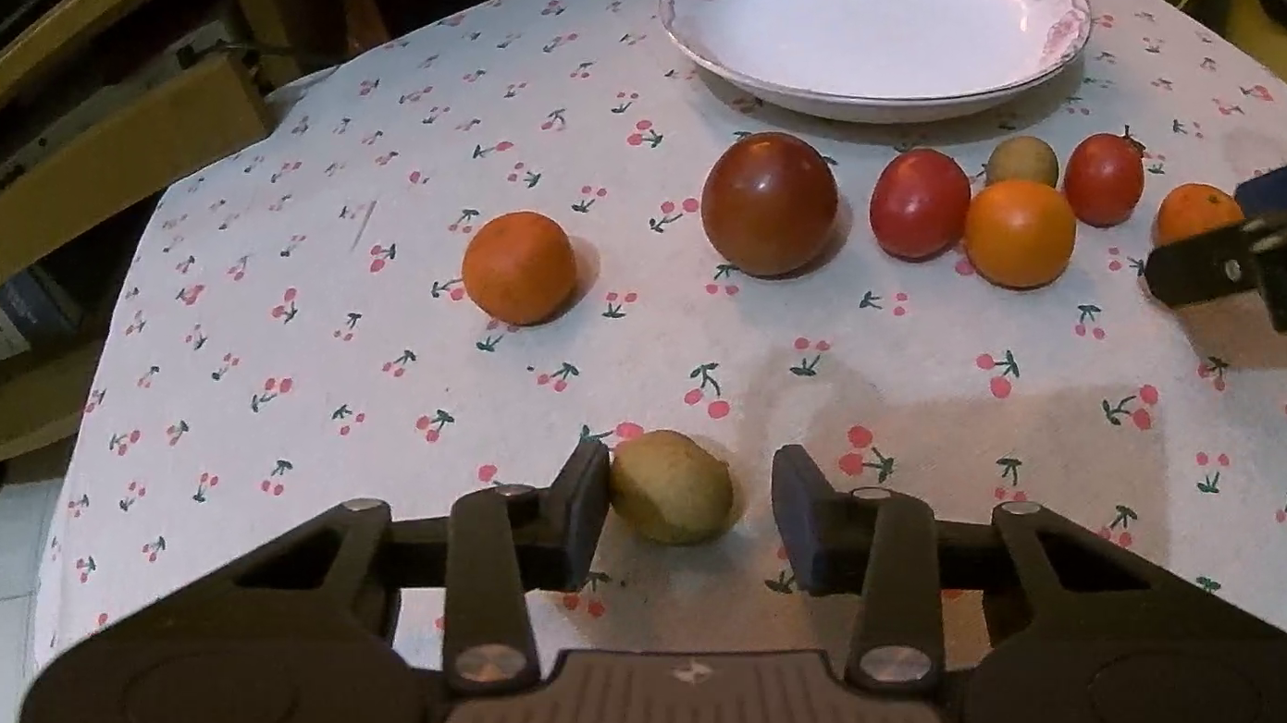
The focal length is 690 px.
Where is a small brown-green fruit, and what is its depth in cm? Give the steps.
Position in the image: (673, 489)
Edge pixels: (674, 431), (674, 545)
Size in pixels = 545 - 431 = 114 px
True size ≈ 2.6 cm
Distance from the camera = focal length * true size / size in pixels = 690 * 2.6 / 114 = 15.7 cm
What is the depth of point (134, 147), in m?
0.306
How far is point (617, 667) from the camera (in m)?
0.059
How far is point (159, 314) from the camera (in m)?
0.245
